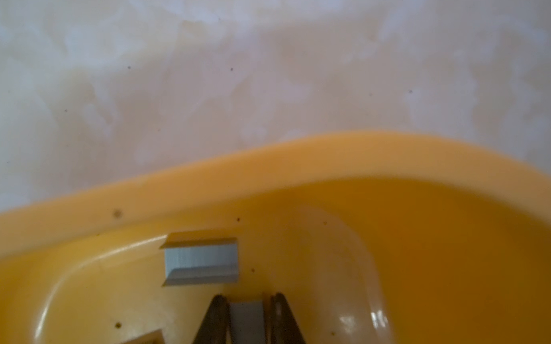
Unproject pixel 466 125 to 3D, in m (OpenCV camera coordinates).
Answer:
(0.070, -0.017, 0.107)

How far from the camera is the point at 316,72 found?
0.331ft

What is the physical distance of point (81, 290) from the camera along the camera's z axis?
3.71 inches

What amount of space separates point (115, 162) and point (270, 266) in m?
0.069

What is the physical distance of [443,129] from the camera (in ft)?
0.347

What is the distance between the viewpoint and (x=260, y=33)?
0.323ft

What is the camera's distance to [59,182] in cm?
9.4

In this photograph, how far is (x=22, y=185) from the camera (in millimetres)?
93

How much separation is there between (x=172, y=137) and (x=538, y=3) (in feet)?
0.472

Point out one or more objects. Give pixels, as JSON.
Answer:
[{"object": "tray", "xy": [323, 153]}]

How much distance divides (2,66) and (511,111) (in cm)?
19.3

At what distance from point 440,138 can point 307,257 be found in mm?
64

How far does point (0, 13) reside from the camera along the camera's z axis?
0.293ft

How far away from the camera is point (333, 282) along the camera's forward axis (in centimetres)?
10.1

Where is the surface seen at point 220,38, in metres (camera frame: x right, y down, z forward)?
(-0.021, -0.047, 0.097)
